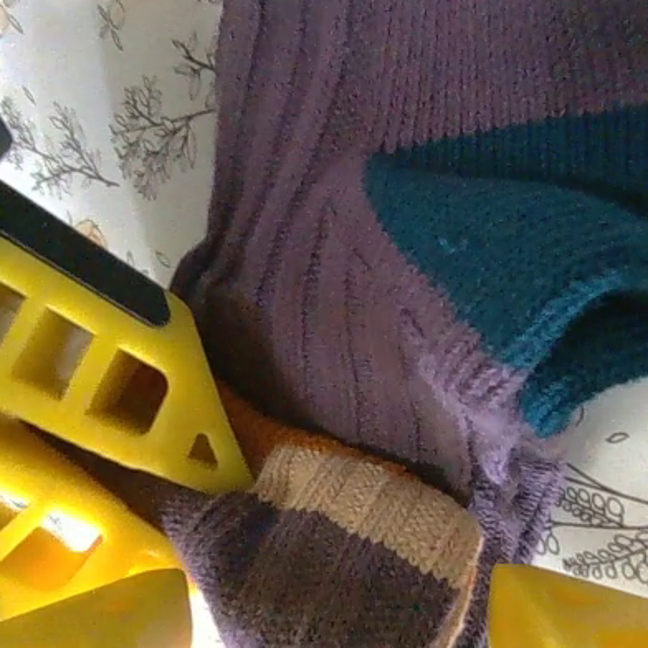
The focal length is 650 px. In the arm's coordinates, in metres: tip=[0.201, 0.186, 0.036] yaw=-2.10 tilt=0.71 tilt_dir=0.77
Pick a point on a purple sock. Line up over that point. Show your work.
Purple sock: pixel (344, 204)
Going straight down, the gripper lands at: (340, 597)
Offset right in the image: about -0.010 m
Offset up in the image: about 0.055 m
Image right, in the arm's axes = (cos(yaw), sin(yaw)) = (cos(-2.10), sin(-2.10)) = (-0.505, -0.863)
Image up, in the arm's axes = (-sin(yaw), cos(yaw)) = (0.863, -0.505)
Move = offset right * image right + offset up * image up = -0.010 * (-0.505, -0.863) + 0.055 * (0.863, -0.505) = (0.053, -0.019) m
Goal = tip + move = (0.201, 0.186) + (0.053, -0.019) = (0.254, 0.167) m
Distance to move = sqrt(0.053^2 + (-0.019)^2) = 0.056 m
Already lined up (within 0.02 m)? 0.056 >= 0.02, so no
